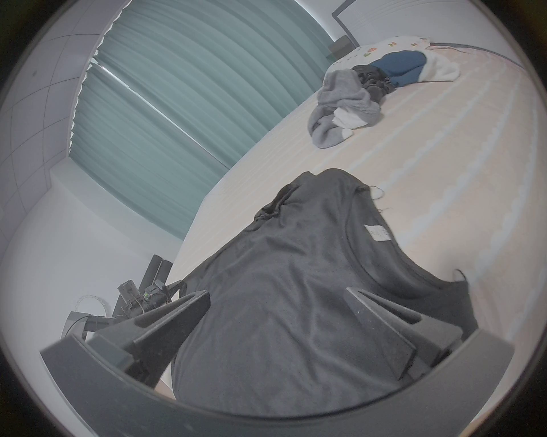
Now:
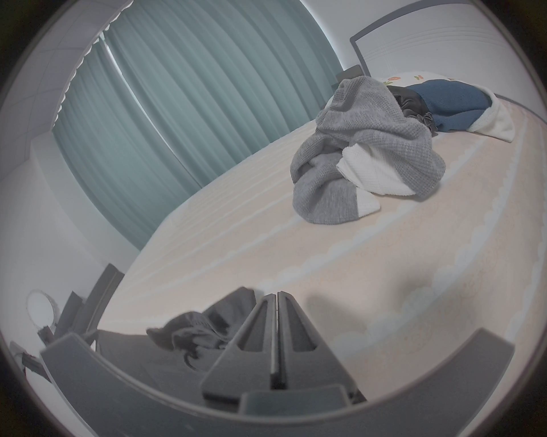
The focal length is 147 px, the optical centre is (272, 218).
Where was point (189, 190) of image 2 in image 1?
[218, 173]
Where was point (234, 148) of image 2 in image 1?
[250, 128]
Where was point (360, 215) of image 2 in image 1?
[344, 139]
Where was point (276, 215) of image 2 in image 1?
[305, 153]
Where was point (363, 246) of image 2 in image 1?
[346, 148]
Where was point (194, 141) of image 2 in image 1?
[214, 130]
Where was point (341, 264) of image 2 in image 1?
[338, 156]
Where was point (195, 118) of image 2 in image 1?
[211, 110]
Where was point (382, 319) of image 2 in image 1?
[354, 163]
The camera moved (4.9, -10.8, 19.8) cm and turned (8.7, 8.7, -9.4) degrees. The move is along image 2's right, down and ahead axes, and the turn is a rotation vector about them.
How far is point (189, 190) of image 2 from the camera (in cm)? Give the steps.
Match in image 1: (218, 173)
Lens distortion: too large to triangulate
Depth ≈ 138.2 cm
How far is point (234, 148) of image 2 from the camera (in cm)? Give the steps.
Match in image 1: (250, 128)
Lens distortion: too large to triangulate
Depth ≈ 121.1 cm
